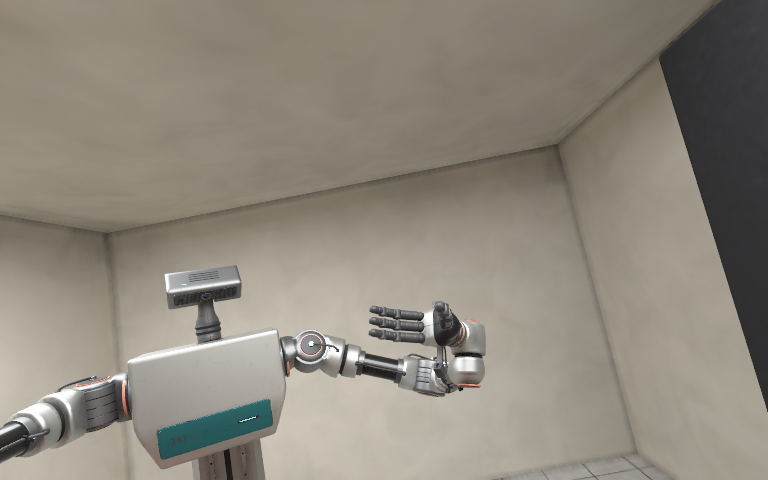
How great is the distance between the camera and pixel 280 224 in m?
3.024

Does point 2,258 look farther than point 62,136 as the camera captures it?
Yes

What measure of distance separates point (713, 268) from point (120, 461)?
159.25 inches

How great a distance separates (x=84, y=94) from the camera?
1321mm

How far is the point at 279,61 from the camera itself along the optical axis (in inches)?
52.90

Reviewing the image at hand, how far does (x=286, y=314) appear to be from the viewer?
293.3cm

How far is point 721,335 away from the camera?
69.62 inches

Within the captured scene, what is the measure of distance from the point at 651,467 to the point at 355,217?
9.037 ft

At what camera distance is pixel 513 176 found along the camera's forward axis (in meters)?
2.980

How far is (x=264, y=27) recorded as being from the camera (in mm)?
1168

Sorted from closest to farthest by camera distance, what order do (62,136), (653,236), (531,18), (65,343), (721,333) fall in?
(531,18) → (62,136) → (721,333) → (653,236) → (65,343)

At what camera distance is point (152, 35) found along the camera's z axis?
111.6cm

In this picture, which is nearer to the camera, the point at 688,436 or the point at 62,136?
the point at 62,136

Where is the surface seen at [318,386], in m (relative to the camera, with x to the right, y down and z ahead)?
(-0.513, 1.148, 2.854)

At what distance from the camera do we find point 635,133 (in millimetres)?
2083

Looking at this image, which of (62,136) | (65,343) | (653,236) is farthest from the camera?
(65,343)

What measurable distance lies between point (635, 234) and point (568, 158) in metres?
0.869

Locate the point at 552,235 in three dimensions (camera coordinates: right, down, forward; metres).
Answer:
(1.345, -0.036, 2.908)

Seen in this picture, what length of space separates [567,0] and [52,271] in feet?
11.098

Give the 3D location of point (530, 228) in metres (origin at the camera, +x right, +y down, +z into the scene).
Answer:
(1.176, -0.092, 2.923)

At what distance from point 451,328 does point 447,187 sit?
94.38 inches

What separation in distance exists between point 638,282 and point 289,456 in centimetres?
276.9
